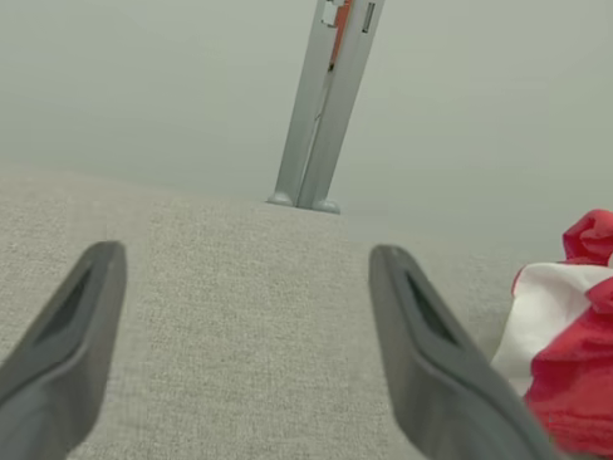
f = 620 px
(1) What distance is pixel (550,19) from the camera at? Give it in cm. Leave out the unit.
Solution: 78.4
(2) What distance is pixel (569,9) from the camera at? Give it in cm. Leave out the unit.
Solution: 78.2
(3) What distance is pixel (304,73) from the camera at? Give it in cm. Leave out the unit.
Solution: 76.2
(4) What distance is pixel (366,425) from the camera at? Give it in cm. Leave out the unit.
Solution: 28.3
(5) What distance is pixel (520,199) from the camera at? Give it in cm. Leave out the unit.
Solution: 89.9
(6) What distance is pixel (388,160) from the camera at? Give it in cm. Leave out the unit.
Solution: 83.7
